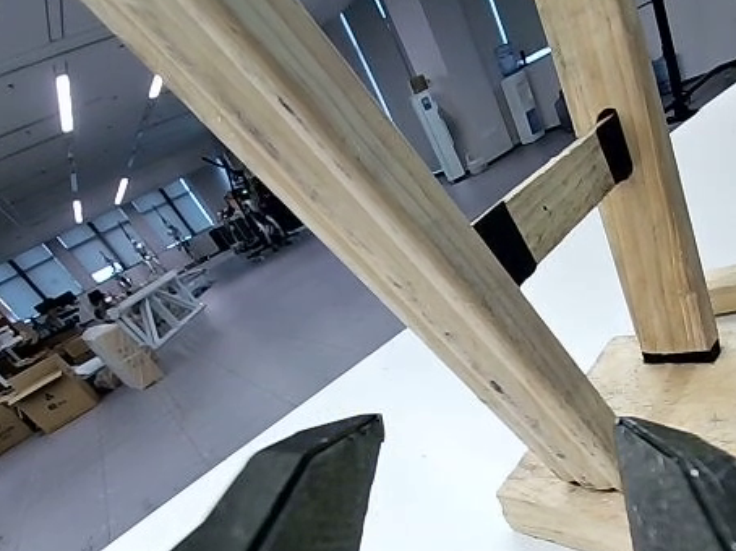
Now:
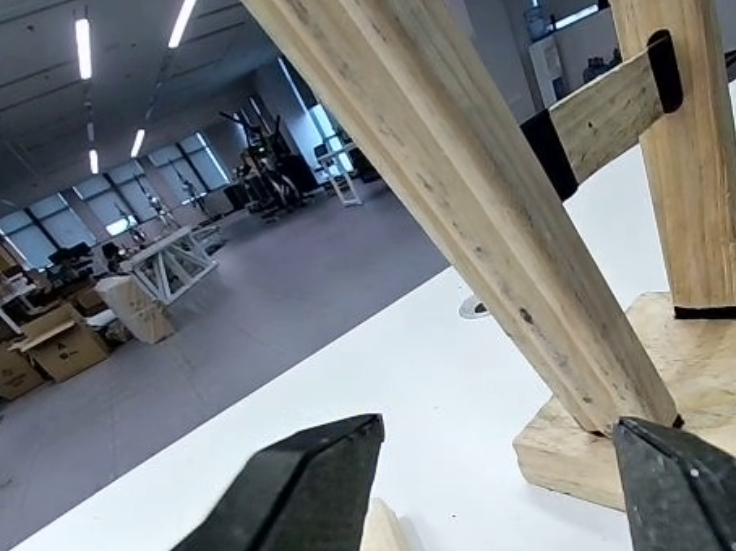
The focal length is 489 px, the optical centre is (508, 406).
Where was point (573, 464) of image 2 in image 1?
[553, 514]
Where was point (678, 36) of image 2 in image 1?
[624, 113]
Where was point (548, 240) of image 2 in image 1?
[509, 326]
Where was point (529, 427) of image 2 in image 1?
[511, 477]
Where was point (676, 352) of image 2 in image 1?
[646, 397]
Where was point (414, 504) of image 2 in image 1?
out of view
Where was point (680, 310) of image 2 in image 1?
[647, 355]
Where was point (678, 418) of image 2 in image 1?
hidden
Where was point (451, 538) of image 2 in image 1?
out of view
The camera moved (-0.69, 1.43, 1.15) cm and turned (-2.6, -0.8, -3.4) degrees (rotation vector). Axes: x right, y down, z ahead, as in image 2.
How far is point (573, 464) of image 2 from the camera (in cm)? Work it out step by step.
Same point in image 1: (553, 514)
Lens distortion: small
Corrected for the turn = (553, 514) rotated by (2.6, 0.8, 3.4) degrees = (554, 494)
Shift in y = 494 - 464 = 30 px
Pixels from centre = 494 - 406 = 88 px
Depth = (focal length * move down - pixels from centre * move ahead) / shift = (489 * 1.43 - 88 * 1.15) / 30 = (699.27 - 101.2) / 30 = 598.07 / 30 = 19.9 cm
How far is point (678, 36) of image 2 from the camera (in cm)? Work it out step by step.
Same point in image 1: (624, 113)
Lens distortion: small
Corrected for the turn = (624, 113) rotated by (2.6, 0.8, 3.4) degrees = (653, 89)
Shift in y = 89 - 36 = 53 px
Pixels from centre = 89 - 406 = -317 px
Depth = (focal length * move down - pixels from centre * move ahead) / shift = (489 * 1.43 - (-317) * 1.15) / 53 = (699.27 - (-364.55)) / 53 = 1063.82 / 53 = 20.1 cm
